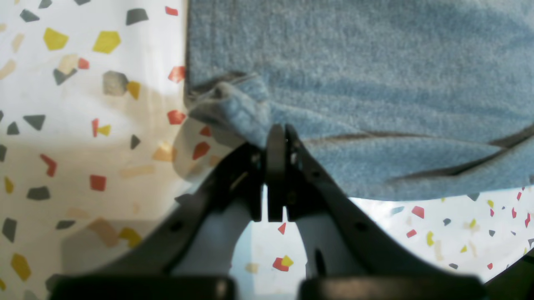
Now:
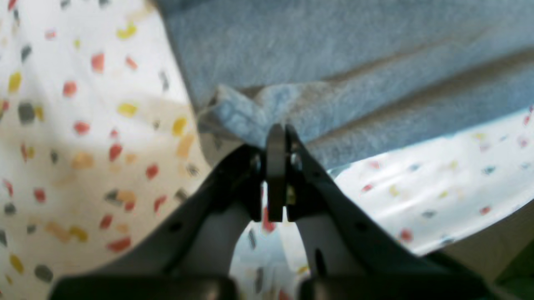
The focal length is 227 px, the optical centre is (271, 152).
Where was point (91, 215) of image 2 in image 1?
[137, 219]
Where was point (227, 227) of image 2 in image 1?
on the gripper
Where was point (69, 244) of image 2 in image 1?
[95, 253]
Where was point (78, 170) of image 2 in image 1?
[137, 164]
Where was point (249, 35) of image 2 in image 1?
[339, 73]
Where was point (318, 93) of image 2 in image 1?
[386, 137]
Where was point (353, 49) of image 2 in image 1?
[411, 108]
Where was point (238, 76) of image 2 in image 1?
[325, 106]
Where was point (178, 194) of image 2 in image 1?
hidden
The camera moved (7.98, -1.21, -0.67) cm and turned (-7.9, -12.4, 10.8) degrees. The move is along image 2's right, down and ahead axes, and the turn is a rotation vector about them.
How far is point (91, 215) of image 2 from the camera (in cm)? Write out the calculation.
Same point in image 1: (137, 219)
Lens distortion: small
With the camera's turn undone = (137, 219) rotated by (7.9, 12.4, -10.8) degrees = (210, 198)
Disparity in x = 210 - 91 = 119 px
Pixels from centre = 210 - 271 = -61 px
Depth = (focal length * move right - pixels from centre * move ahead) / disparity = (227 * 7.98 - (-61) * (-0.67)) / 119 = (1811.46 - 40.87) / 119 = 1770.59 / 119 = 14.9 cm
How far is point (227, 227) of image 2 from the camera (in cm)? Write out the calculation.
Same point in image 1: it moves with the camera, so can't triangulate
Depth by eye ~ 8.4 cm
